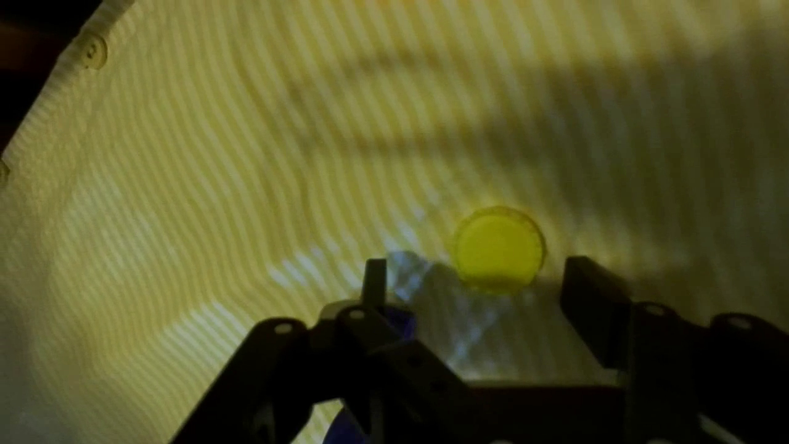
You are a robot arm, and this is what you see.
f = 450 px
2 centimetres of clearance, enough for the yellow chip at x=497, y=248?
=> no
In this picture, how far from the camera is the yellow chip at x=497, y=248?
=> 6.2 inches
